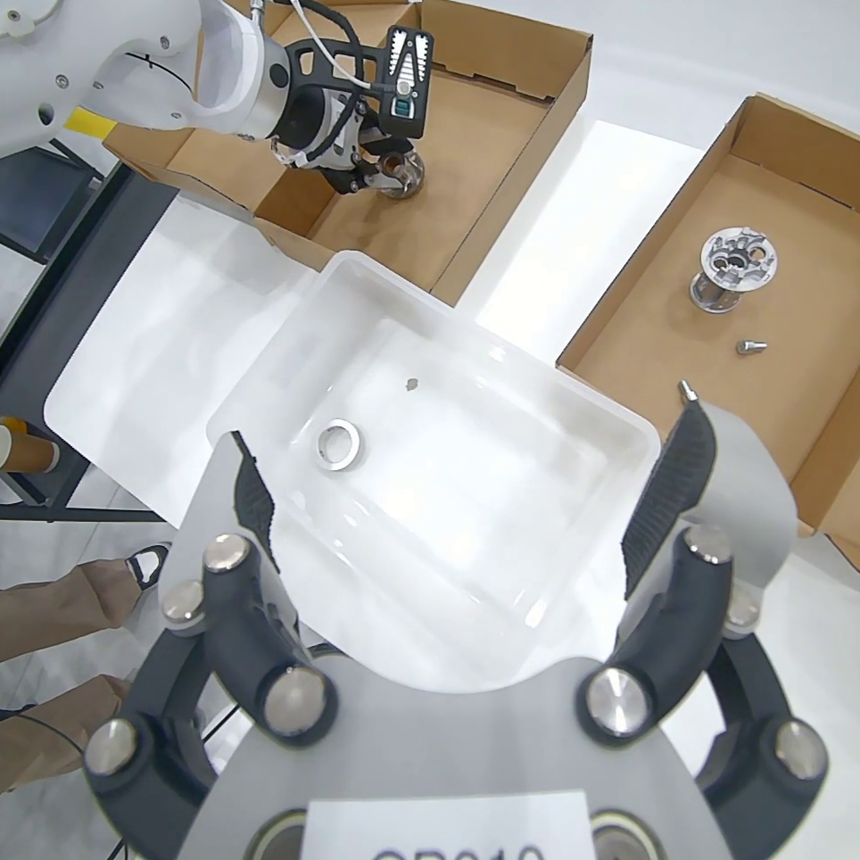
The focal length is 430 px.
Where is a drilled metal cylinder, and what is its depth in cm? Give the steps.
Pixel: (730, 266)
Endpoints: (707, 239), (747, 293)
Apparent size = sqrt((747 - 707)**2 + (293 - 239)**2) = 67 px
Actual size ~ 5.4 cm
Distance = focal length * actual size / apparent size = 430 * 5.4 / 67 = 34.7 cm
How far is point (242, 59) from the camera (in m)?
0.283
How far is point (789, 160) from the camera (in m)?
0.392
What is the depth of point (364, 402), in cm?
42.5
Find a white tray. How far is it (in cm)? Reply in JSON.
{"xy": [491, 338], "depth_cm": 33.2}
